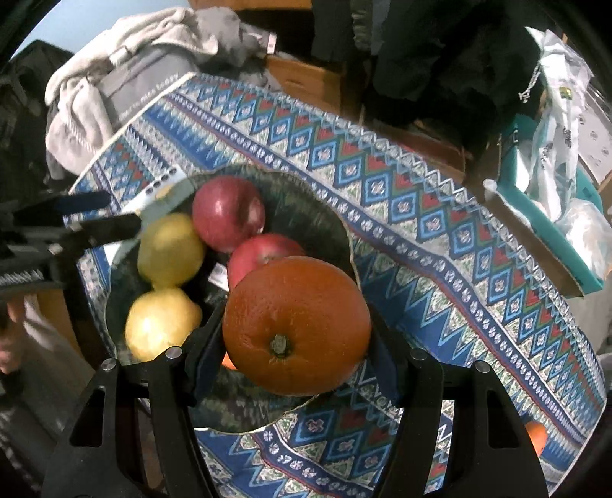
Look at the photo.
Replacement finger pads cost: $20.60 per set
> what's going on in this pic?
A black gripper is holding an orange above a dark bowl with red and yellow fruit, on a table with a blue patterned cloth and clutter around it.
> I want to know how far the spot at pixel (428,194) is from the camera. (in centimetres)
About 21.7 cm
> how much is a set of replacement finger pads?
A set costs $20.60.
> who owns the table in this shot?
Can't tell from the photo.
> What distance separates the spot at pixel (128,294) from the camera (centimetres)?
About 19.9 cm
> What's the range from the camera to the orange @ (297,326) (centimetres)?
About 8.3 cm
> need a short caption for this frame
A gripper holds an orange over a dark bowl of fruit.
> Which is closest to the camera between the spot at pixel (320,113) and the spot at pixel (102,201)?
The spot at pixel (102,201)
